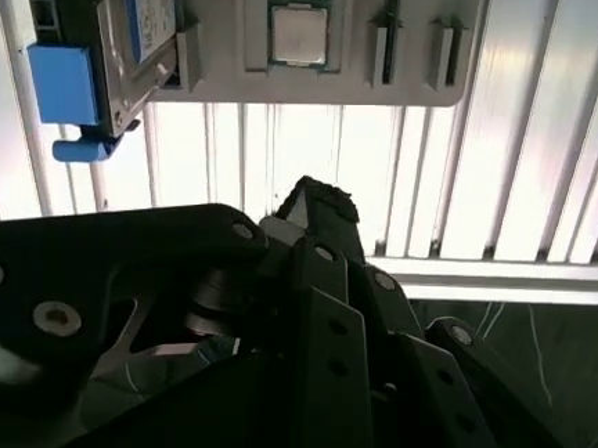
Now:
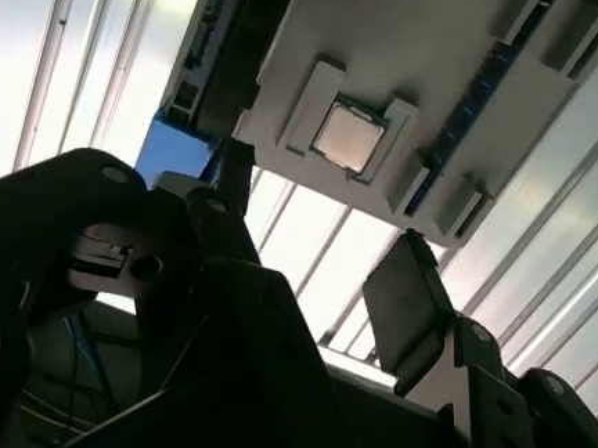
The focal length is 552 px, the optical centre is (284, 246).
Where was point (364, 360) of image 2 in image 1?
[430, 256]
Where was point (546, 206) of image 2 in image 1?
[541, 15]
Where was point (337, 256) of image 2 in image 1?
[351, 160]
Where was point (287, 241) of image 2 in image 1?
[297, 165]
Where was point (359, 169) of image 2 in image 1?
[322, 60]
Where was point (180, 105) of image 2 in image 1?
[44, 25]
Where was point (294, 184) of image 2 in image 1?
[274, 104]
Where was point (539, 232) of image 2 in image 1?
[547, 47]
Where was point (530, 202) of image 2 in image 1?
[521, 18]
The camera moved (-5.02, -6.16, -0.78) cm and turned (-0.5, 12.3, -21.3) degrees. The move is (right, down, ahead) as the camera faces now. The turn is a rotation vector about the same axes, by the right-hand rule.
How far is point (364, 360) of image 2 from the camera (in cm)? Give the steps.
Match in image 1: (430, 256)
Lens distortion: small
With the camera's turn undone = (430, 256) rotated by (0.5, -12.3, 21.3) degrees = (299, 280)
Shift in y = 280 − 360 = -80 px
Pixels from centre = 280 − 246 = 34 px
Depth = (focal length × move down − pixels from centre × move ahead) / shift = (552 × (-6.16) − 34 × (-0.78)) / (-80) = (-3400.32 − (-26.52)) / (-80) = -3373.8 / (-80) = 42.2 cm
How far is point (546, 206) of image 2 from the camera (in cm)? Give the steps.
Match in image 1: (541, 15)
Lens distortion: small
With the camera's turn undone = (541, 15) rotated by (0.5, -12.3, 21.3) degrees = (471, 109)
Shift in y = 109 − 206 = -97 px
Pixels from centre = 109 − 246 = -137 px
Depth = (focal length × move down − pixels from centre × move ahead) / shift = (552 × (-6.16) − (-137) × (-0.78)) / (-97) = (-3400.32 − 106.86) / (-97) = -3507.18 / (-97) = 36.2 cm
